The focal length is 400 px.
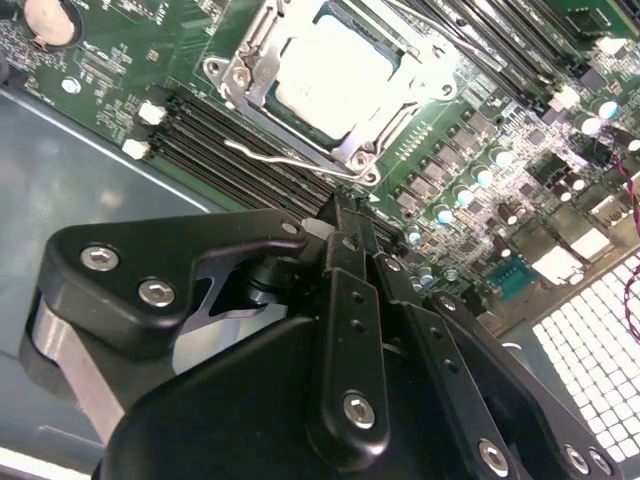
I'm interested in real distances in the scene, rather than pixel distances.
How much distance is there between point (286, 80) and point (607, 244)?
0.178 meters

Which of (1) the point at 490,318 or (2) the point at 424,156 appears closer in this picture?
(2) the point at 424,156

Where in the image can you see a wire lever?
[296, 164]

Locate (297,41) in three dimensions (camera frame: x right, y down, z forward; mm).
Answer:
(-9, -84, 169)

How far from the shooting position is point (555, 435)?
8.0cm

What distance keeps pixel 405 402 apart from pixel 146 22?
0.184m

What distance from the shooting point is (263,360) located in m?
0.072

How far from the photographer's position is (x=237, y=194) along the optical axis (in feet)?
0.707

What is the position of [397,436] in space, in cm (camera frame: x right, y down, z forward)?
(1.4, 3.4, 6.8)

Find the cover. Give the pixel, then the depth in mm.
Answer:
[395,109], 186 mm

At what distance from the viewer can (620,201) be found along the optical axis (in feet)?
0.654

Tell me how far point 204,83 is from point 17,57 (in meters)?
0.086

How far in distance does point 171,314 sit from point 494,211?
0.199 m

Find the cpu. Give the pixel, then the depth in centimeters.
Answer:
[335,75], 17.6 centimeters

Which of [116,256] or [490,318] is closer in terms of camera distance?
[116,256]

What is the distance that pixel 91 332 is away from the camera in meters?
0.068

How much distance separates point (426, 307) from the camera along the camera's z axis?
0.115 meters

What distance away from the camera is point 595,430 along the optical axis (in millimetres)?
168

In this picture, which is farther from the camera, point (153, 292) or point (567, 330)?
point (567, 330)

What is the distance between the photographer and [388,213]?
0.732ft
